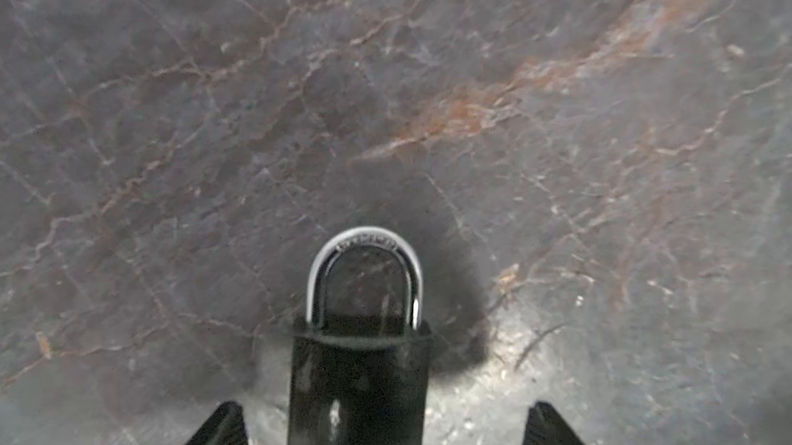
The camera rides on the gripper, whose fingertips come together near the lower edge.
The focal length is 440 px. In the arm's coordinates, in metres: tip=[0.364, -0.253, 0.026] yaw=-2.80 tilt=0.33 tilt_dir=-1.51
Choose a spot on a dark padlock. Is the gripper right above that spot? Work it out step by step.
Dark padlock: at (355, 379)
Going straight down, the gripper lands at: (376, 421)
Gap right in the image: about -0.005 m
Gap up in the image: about 0.010 m
Image right, in the arm's axes = (cos(yaw), sin(yaw)) = (cos(-2.80), sin(-2.80)) = (-0.942, -0.335)
Image up, in the arm's axes = (-sin(yaw), cos(yaw)) = (0.335, -0.942)
Move = gap right * image right + gap up * image up = -0.005 * (-0.942, -0.335) + 0.010 * (0.335, -0.942) = (0.008, -0.008) m
New position = tip + move = (0.364, -0.253) + (0.008, -0.008) = (0.372, -0.261) m
Length of the move = sqrt(0.008^2 + (-0.008)^2) = 0.011 m
Lined up (within 0.02 m)? 0.011 < 0.02, so yes
